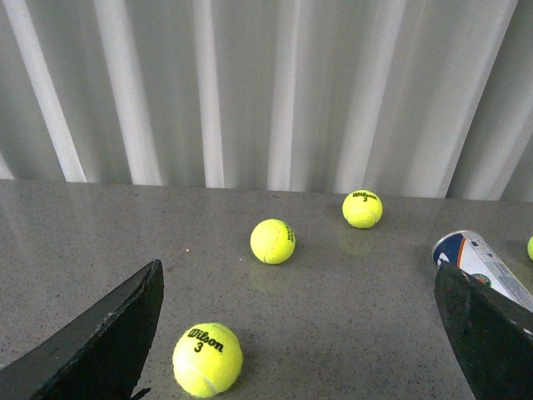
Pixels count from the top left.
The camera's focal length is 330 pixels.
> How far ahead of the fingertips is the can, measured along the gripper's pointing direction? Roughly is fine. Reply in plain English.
26 cm from the fingertips.
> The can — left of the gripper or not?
no
